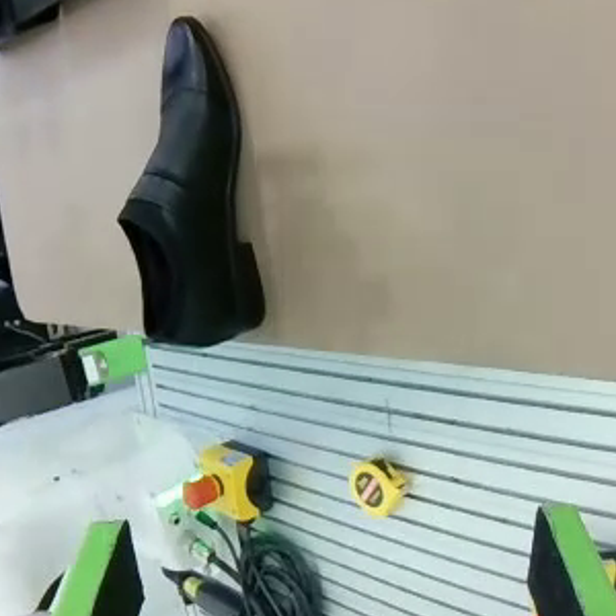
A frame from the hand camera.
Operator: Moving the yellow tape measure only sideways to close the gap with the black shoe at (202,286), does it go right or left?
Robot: Left.
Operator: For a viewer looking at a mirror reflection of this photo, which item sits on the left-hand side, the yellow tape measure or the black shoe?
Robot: The yellow tape measure.
